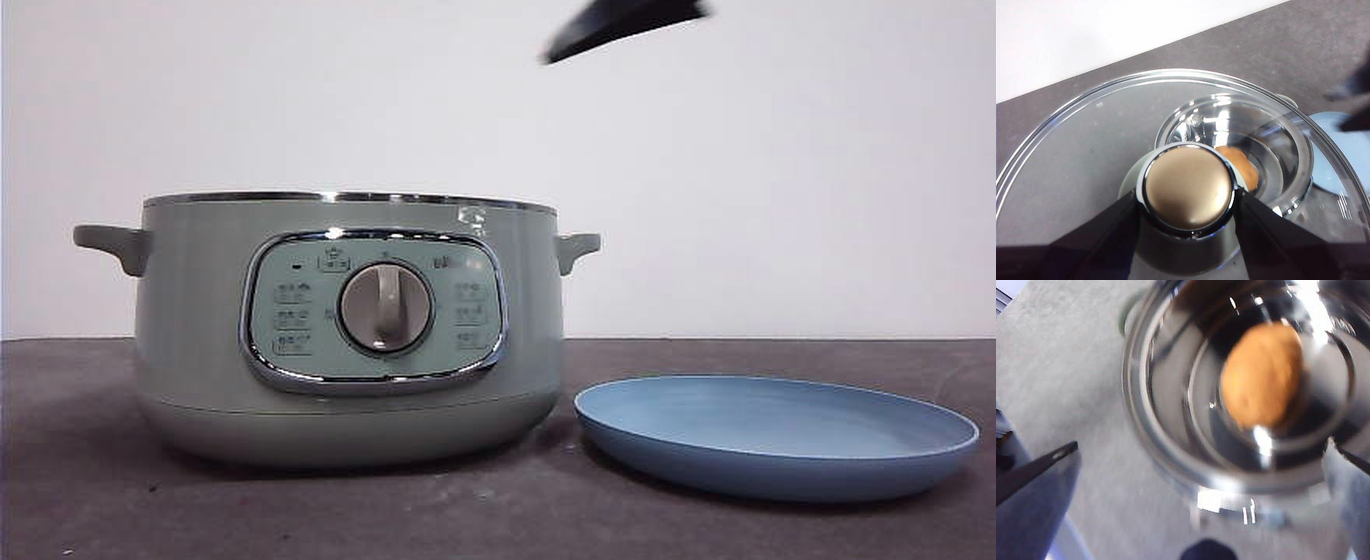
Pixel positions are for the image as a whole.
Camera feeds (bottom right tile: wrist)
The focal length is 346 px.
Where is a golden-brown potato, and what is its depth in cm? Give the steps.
Pixel: (1262, 374)
Edges: (1237, 424), (1287, 325)
Size in the image = sqrt((1287 - 1237)^2 + (424 - 325)^2) = 111 px
True size ≈ 9.4 cm
Depth = focal length * true size / size in the image = 346 * 9.4 / 111 = 29.3 cm
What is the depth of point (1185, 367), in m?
0.336
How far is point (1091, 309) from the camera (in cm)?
54.9
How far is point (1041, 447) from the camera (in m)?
0.481
